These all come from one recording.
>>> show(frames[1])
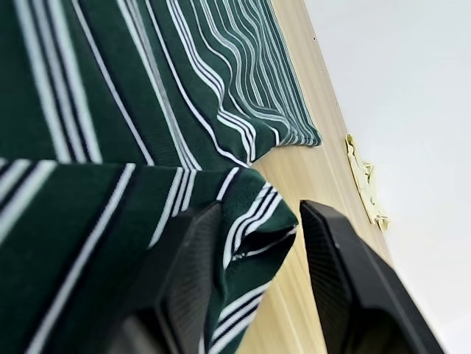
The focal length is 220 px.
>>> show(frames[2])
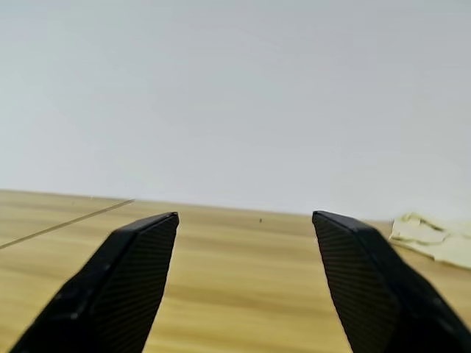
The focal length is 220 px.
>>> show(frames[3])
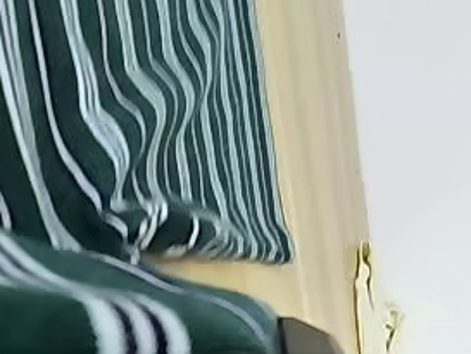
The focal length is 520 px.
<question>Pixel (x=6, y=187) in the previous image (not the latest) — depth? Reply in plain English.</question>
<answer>From where the picture was taken, pixel (x=6, y=187) in the previous image (not the latest) is about 72.6 centimetres away.</answer>
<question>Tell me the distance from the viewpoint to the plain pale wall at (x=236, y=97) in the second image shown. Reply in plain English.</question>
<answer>The estimated depth of the plain pale wall at (x=236, y=97) in the second image shown from the camera is 56.6 centimetres.</answer>
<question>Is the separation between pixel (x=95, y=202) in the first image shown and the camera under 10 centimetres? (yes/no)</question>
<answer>yes</answer>
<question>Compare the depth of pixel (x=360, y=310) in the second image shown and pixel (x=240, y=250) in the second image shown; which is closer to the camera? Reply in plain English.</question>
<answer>The nearer to the camera, of pixel (x=360, y=310) in the second image shown and pixel (x=240, y=250) in the second image shown, is pixel (x=360, y=310) in the second image shown.</answer>
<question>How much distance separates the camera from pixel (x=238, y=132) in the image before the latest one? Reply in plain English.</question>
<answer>Along the camera's viewing axis, pixel (x=238, y=132) in the image before the latest one is 58.6 centimetres out.</answer>
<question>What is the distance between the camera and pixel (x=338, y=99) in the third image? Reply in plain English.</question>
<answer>Measured from the camera, pixel (x=338, y=99) in the third image is 62.2 centimetres away.</answer>
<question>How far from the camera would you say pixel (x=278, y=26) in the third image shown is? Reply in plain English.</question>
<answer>Pixel (x=278, y=26) in the third image shown lies at roughly 42.1 centimetres from the camera.</answer>
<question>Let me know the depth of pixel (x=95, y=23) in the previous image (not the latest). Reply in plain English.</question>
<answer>From the lens, pixel (x=95, y=23) in the previous image (not the latest) is about 57.5 centimetres away.</answer>
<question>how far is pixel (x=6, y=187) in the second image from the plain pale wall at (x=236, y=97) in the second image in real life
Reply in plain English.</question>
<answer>From the plain pale wall at (x=236, y=97) in the second image to pixel (x=6, y=187) in the second image it is 81.1 centimetres.</answer>
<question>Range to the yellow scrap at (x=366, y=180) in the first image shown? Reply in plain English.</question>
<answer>The yellow scrap at (x=366, y=180) in the first image shown has a depth from the camera of 53.7 centimetres.</answer>
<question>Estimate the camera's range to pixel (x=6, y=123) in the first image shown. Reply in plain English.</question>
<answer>The distance between the camera and pixel (x=6, y=123) in the first image shown comes out to 7.1 centimetres.</answer>
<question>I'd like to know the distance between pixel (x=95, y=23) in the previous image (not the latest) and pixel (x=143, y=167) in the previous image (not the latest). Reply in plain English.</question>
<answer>The distance separating pixel (x=95, y=23) in the previous image (not the latest) and pixel (x=143, y=167) in the previous image (not the latest) is roughly 38.6 centimetres.</answer>
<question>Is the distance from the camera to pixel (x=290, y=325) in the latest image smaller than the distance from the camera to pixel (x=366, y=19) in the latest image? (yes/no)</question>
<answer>yes</answer>
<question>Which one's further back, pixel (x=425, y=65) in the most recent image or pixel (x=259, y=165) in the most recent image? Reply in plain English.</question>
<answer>Ranking pixel (x=425, y=65) in the most recent image and pixel (x=259, y=165) in the most recent image by depth, the farther comes out as pixel (x=425, y=65) in the most recent image.</answer>
